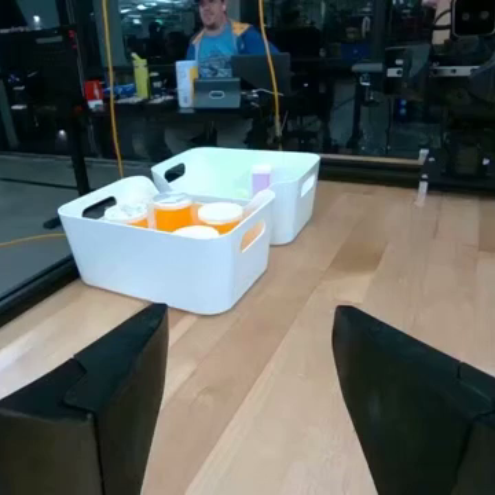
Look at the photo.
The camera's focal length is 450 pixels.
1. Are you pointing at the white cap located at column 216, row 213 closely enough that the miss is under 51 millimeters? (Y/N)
N
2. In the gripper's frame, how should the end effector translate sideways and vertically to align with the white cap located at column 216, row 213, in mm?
left by 8 millimeters, down by 67 millimeters
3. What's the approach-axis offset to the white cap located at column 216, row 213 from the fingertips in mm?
356 millimeters
